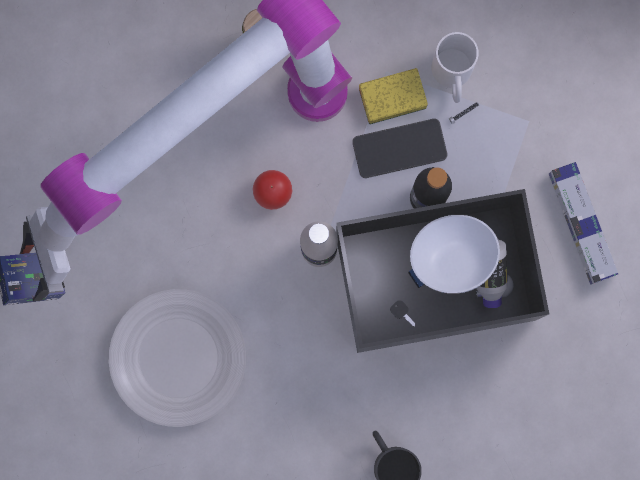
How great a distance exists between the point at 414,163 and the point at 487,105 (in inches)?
6.28

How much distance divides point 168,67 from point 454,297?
617mm

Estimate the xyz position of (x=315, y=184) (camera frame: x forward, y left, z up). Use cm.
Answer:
(268.8, 0.8, 9.3)

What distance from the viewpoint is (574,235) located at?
265.4 centimetres

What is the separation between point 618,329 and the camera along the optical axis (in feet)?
8.729

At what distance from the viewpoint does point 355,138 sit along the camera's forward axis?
8.818 ft

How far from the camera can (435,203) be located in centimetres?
254.1

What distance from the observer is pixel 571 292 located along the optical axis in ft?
8.751

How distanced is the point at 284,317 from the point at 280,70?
1.368 ft

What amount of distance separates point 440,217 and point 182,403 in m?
0.524

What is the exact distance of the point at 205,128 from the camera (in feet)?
8.853

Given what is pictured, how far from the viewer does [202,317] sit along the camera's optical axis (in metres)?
2.655

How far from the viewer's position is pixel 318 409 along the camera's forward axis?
8.684 ft

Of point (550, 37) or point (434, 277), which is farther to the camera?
point (550, 37)

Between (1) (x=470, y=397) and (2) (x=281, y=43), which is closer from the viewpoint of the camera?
(2) (x=281, y=43)

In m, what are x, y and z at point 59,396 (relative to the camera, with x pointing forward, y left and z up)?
(2.650, 0.430, -0.258)

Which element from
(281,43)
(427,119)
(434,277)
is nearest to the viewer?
(281,43)
